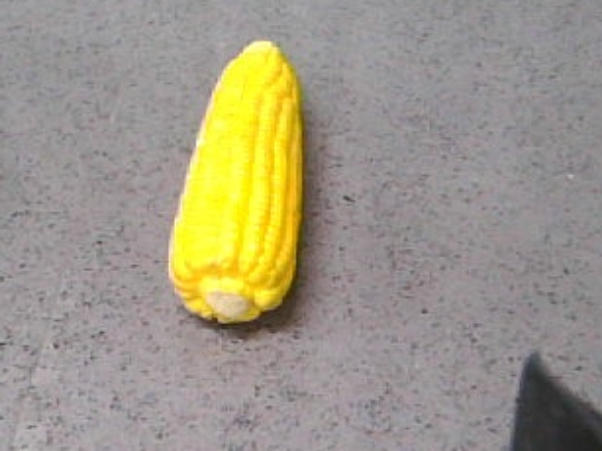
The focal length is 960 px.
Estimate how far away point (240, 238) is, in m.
0.372
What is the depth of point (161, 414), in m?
0.365
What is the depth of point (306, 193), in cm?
45.7
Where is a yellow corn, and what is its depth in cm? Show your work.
Location: (238, 224)
Opposite edges: (188, 175), (301, 188)
Size in pixels = sqrt((301 - 188)^2 + (188 - 175)^2) = 114 px
Physical size: about 4.8 cm
Depth = focal length * physical size / size in pixels = 960 * 4.8 / 114 = 40.4 cm
